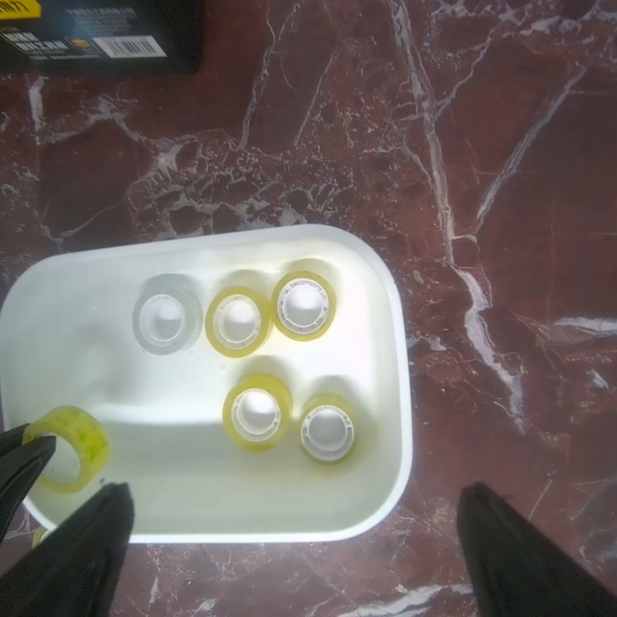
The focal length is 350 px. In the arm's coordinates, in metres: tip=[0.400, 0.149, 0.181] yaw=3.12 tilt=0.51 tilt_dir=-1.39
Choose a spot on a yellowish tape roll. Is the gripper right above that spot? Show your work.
Yellowish tape roll: at (302, 301)
Going straight down, the gripper lands at: (318, 386)
Gap right in the picture ≈ -0.011 m
Gap up in the picture ≈ 0.058 m
Picture right, in the arm's axes = (cos(yaw), sin(yaw)) = (cos(3.12), sin(3.12)) = (-1.000, 0.022)
Picture up, in the arm's axes = (-sin(yaw), cos(yaw)) = (-0.022, -1.000)
Move = gap right × picture right + gap up × picture up = -0.011 × (-1.000, 0.022) + 0.058 × (-0.022, -1.000) = (0.010, -0.058) m
New position = tip + move = (0.400, 0.149) + (0.010, -0.058) = (0.410, 0.091) m
Distance to move = √(0.010² + (-0.058)²) = 0.059 m
Lined up (within 0.02 m)? 0.059 ≥ 0.02, so no
